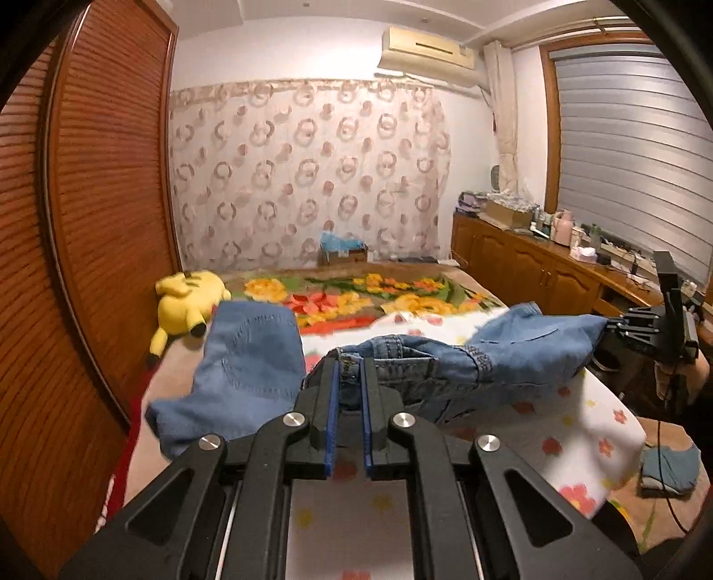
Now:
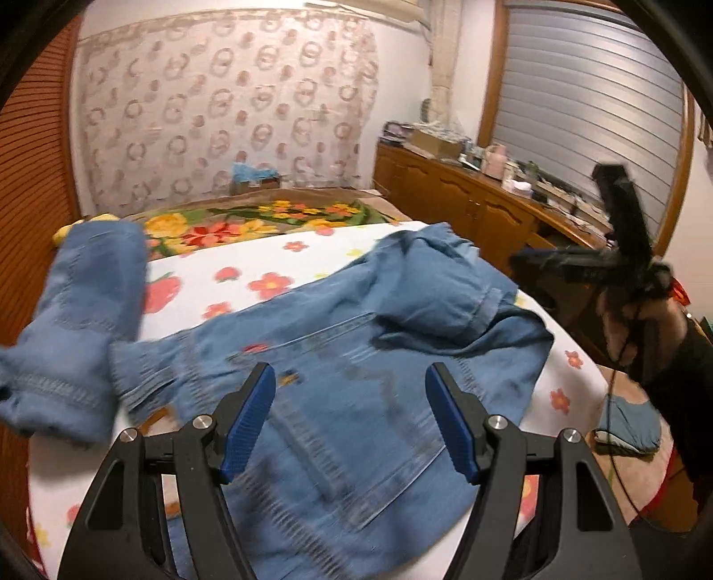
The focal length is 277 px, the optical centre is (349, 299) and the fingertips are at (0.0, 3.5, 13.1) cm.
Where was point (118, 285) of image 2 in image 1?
[291, 364]
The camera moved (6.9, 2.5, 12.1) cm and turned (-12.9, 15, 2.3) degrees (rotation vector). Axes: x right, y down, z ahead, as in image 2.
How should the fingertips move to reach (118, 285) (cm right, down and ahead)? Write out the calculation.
Match in image 1: (291, 364)
Lens distortion: too large to triangulate
Estimated depth ≈ 20.5 cm
Right of the camera ≈ -23.1 cm
Down from the camera ≈ -1.4 cm
Offset = (right, down, depth) − fingertips = (-23.1, -1.4, 20.5) − (0.0, 3.5, 13.1) = (-23.1, -4.9, 7.4) cm
Between the fingers? no
